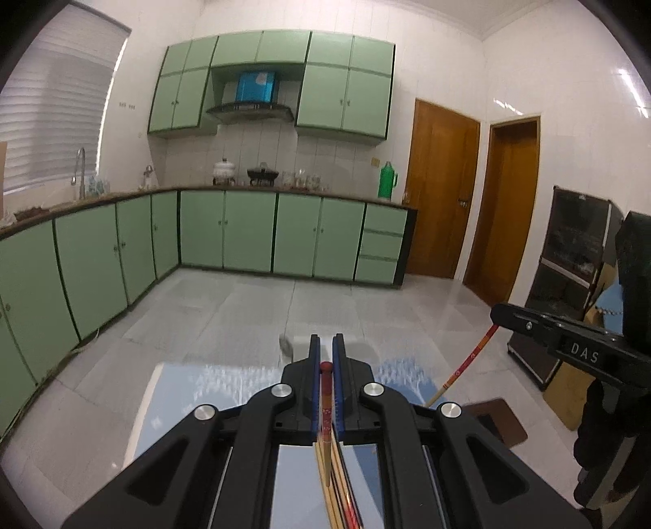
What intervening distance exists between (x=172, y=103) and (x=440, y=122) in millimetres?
2805

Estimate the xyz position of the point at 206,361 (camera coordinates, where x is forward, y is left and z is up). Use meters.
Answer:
(1.109, 0.604, -0.431)

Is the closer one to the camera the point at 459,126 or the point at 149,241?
the point at 149,241

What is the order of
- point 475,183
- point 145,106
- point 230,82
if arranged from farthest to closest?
point 475,183
point 230,82
point 145,106

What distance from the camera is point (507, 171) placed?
2009 mm

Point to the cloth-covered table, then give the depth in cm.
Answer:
(212, 391), 38.7 cm

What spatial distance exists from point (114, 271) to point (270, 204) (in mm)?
1323

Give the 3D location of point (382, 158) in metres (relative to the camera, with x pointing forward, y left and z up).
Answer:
(2.346, -0.592, 1.231)

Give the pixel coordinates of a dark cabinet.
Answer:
(570, 261)

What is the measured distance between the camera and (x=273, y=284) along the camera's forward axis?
6.838 ft

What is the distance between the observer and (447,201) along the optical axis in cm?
252.4

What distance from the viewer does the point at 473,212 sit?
8.241ft

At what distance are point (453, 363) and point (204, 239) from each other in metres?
2.201

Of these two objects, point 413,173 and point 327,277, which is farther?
point 413,173

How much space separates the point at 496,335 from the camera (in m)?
1.651

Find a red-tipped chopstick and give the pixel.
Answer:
[326, 391]

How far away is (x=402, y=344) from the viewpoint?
1.488m

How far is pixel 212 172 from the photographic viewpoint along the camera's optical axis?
232.7cm

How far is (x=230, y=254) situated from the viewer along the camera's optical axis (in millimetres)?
2123

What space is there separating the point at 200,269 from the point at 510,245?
10.145 ft
